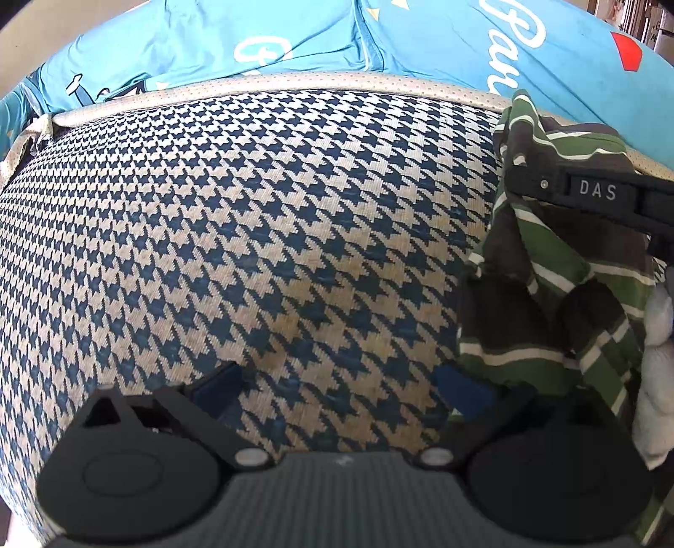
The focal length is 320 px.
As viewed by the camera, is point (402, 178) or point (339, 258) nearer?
point (339, 258)

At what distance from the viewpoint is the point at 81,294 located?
0.178 metres

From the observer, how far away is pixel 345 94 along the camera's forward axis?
0.941 ft

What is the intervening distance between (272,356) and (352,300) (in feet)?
0.174

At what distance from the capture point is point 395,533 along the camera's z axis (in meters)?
0.040

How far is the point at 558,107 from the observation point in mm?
278

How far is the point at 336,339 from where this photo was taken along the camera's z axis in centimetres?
16.2

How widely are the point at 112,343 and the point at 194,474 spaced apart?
0.160m

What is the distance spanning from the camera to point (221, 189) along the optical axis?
0.731ft

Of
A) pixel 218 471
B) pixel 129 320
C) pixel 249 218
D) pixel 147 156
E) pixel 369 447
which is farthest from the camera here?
pixel 147 156

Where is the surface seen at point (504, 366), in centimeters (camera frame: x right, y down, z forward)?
(8.0, 3.7, 13.9)

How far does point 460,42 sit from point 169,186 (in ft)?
1.157

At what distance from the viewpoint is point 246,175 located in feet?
0.747

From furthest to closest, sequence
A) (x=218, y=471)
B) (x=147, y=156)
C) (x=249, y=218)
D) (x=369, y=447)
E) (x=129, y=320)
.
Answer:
(x=147, y=156) → (x=249, y=218) → (x=129, y=320) → (x=369, y=447) → (x=218, y=471)

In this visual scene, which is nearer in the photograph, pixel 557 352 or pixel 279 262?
pixel 557 352

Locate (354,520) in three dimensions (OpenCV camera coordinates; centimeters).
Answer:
(0.2, 3.9, 4.4)

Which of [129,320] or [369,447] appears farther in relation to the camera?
[129,320]

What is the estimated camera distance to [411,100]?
28.0 cm

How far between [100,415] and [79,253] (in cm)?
21.9

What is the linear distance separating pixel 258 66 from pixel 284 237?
298 millimetres

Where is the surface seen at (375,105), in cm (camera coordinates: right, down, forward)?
(3.2, -18.6, 27.4)

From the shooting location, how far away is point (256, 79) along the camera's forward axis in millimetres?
318

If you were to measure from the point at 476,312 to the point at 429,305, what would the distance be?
0.088 ft
